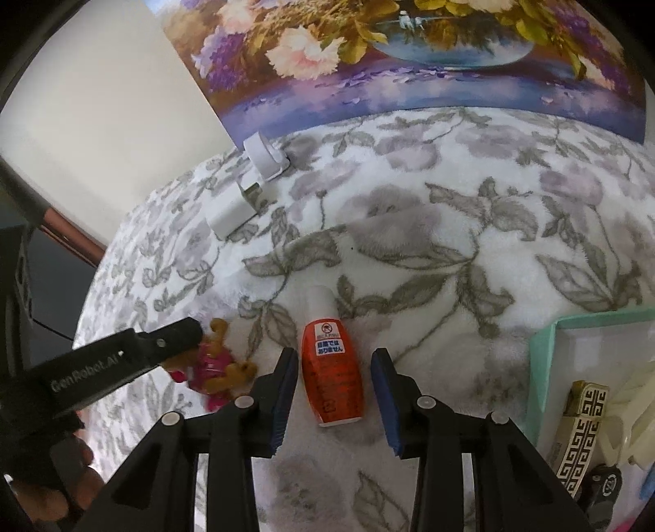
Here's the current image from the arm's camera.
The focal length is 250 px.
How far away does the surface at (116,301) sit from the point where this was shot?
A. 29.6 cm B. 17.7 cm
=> A
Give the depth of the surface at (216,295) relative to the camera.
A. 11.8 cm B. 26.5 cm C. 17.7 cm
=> C
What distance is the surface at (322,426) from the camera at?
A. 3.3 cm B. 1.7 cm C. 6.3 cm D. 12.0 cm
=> D
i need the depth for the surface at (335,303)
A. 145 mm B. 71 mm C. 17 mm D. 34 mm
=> A
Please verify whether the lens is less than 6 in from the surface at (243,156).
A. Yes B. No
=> B
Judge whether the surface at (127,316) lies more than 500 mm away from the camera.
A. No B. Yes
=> A
